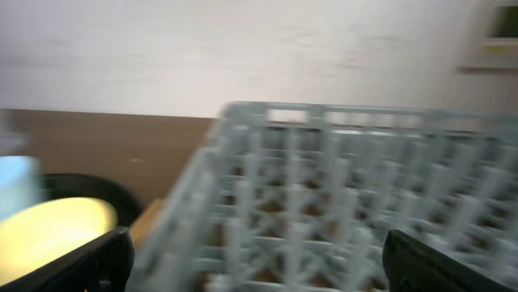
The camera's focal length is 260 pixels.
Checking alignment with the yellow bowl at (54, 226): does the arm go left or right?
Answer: Left
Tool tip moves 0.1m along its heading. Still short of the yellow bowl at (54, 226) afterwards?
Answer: Yes
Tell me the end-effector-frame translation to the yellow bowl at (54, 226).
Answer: Left: 0.231m, down: 0.136m, forward: 0.157m
